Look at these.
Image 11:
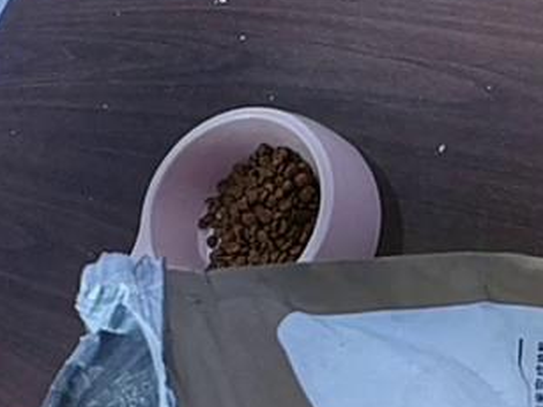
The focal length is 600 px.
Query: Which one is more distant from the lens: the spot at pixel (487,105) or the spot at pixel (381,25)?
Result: the spot at pixel (381,25)
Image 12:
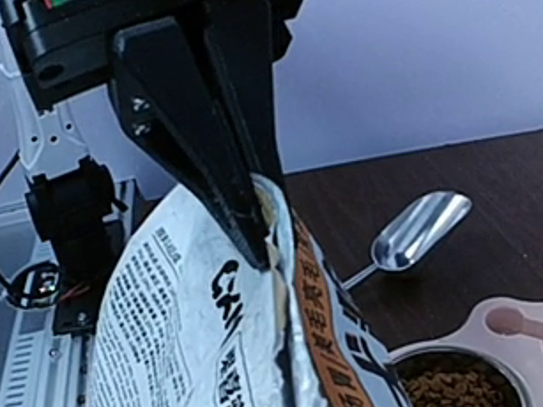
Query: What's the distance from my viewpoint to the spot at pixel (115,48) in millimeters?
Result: ~163 mm
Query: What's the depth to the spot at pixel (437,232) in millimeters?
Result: ~564 mm
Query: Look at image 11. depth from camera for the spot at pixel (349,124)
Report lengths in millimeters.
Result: ~414 mm
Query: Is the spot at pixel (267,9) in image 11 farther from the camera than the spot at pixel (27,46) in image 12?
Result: yes
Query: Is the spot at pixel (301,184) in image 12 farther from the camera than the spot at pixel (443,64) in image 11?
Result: yes
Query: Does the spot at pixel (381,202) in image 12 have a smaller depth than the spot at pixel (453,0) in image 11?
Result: no
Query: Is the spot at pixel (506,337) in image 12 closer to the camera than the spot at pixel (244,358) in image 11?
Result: no
